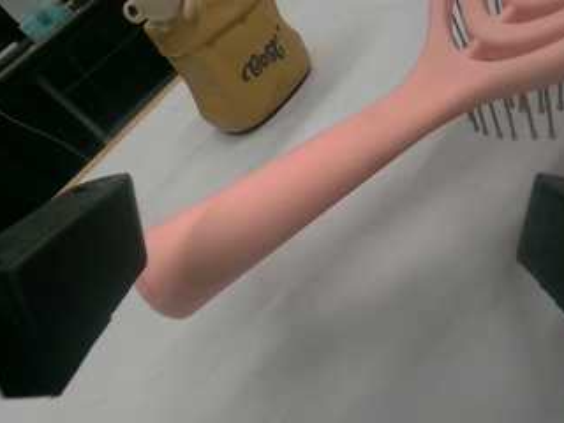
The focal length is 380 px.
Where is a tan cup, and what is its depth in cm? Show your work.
Location: (235, 50)
Edges: (187, 83), (282, 20)
Size in pixels = √((282 − 187)² + (83 − 20)²) = 114 px
Actual size ≈ 7.0 cm
Distance = focal length × actual size / size in pixels = 380 × 7.0 / 114 = 23.3 cm
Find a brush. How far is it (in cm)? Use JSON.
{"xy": [533, 43], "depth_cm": 8.3}
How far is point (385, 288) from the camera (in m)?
0.13
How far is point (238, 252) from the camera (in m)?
0.10
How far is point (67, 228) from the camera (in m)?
0.07
